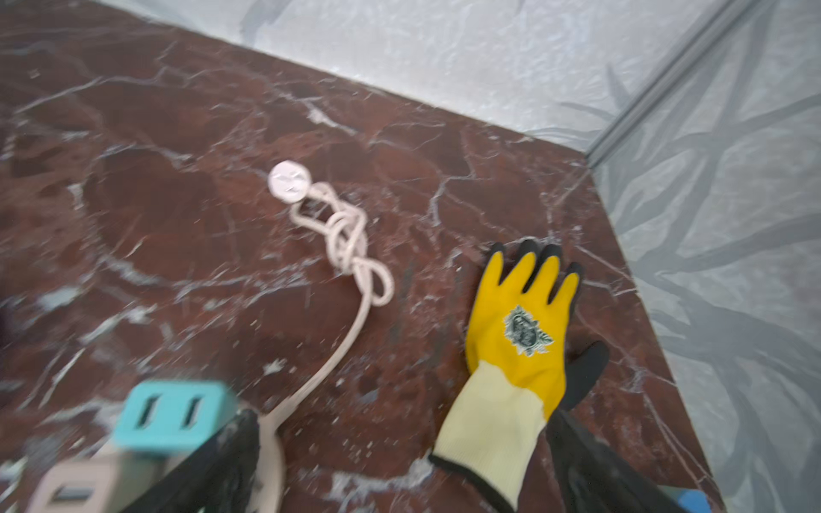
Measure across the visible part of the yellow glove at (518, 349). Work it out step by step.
Physical size ≈ 23.2 cm
Edge pixels: (479, 490), (547, 246)
Size in the image = √((547 - 479)² + (490 - 246)²) = 253 px
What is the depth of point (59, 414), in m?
0.179
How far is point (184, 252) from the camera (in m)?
0.247
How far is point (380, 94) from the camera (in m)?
0.437
